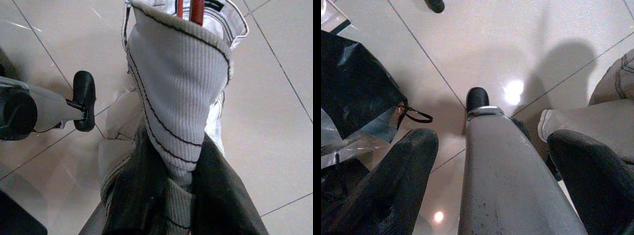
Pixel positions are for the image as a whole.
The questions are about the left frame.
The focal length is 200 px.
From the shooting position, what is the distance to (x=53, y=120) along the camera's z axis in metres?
0.44

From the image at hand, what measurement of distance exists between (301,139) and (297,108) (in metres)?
0.10

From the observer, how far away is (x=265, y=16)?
548mm

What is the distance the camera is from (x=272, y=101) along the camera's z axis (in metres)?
0.60

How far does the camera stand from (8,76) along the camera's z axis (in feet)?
2.12

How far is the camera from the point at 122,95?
624 mm

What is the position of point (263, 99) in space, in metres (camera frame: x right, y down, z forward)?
(0.321, -0.053, 0.596)

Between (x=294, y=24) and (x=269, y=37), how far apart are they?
70mm

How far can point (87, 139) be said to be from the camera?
660 mm

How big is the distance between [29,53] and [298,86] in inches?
33.15

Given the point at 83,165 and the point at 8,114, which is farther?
the point at 83,165

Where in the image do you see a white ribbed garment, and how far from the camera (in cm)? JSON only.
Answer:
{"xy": [181, 88], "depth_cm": 5.6}

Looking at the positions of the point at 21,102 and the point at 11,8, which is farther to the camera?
the point at 11,8

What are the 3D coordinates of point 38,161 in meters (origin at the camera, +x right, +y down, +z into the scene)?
(-0.416, 0.158, 0.683)

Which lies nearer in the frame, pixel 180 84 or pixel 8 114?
pixel 180 84

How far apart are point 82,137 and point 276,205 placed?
686 mm

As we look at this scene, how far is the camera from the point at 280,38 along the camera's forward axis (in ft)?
1.83

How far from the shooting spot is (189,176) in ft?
0.20
